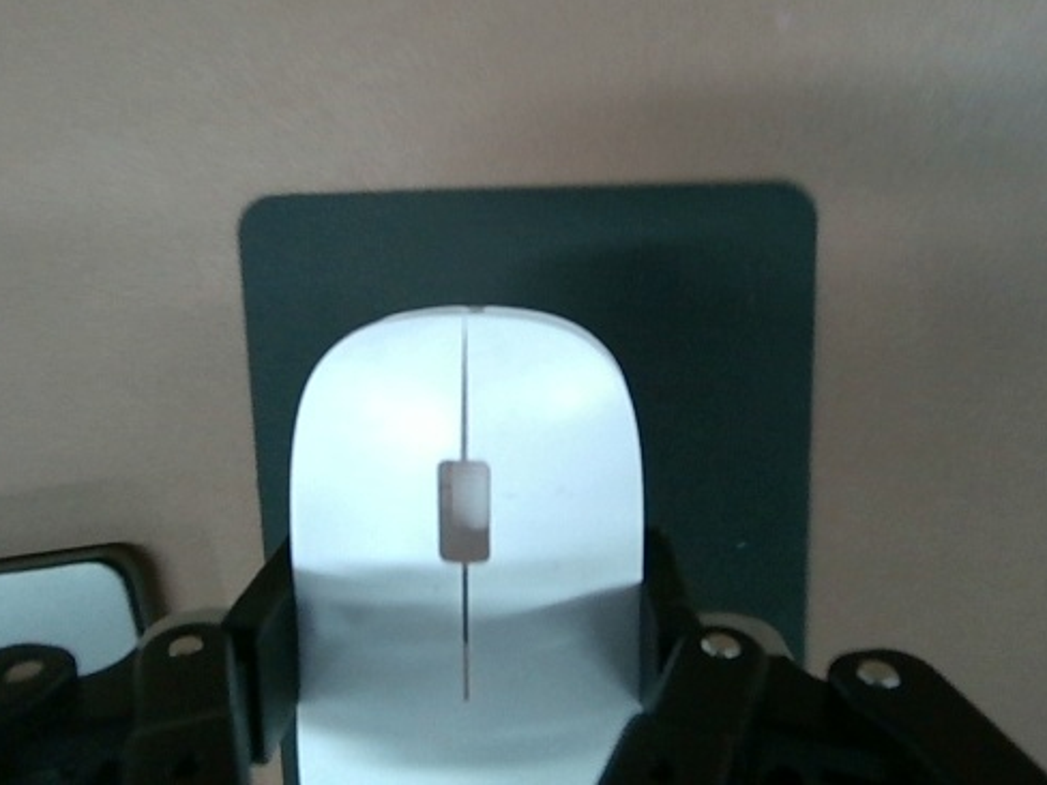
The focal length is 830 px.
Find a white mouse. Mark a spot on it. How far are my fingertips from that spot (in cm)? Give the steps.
Where the fingertips would meet: pixel (475, 593), depth ~ 16.4 cm
White mouse: pixel (466, 522), depth ~ 13.2 cm
Forward = object depth - fingertip depth = 13.2 - 16.4 = -3.2 cm
Right of the fingertips ~ 0.1 cm
Down from the fingertips ~ -2.4 cm
Total distance = sqrt(forward**2 + right**2 + down**2) = sqrt((-3.2)**2 + 0.1**2 + (-2.4)**2) = 4.0 cm
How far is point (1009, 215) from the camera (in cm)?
23.3
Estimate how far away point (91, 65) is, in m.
0.235
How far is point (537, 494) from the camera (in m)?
0.132
